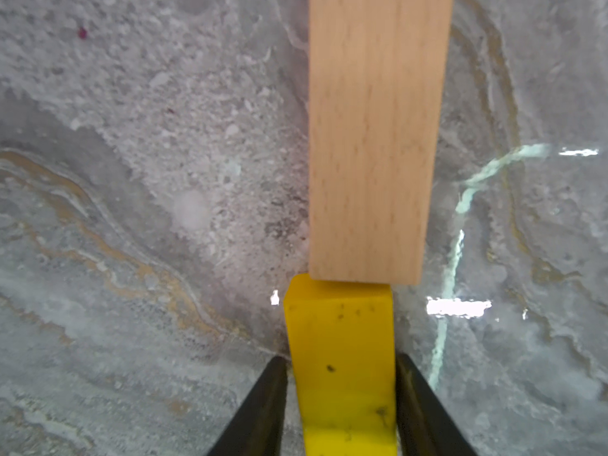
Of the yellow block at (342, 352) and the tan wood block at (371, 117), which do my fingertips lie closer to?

The yellow block is nearer.

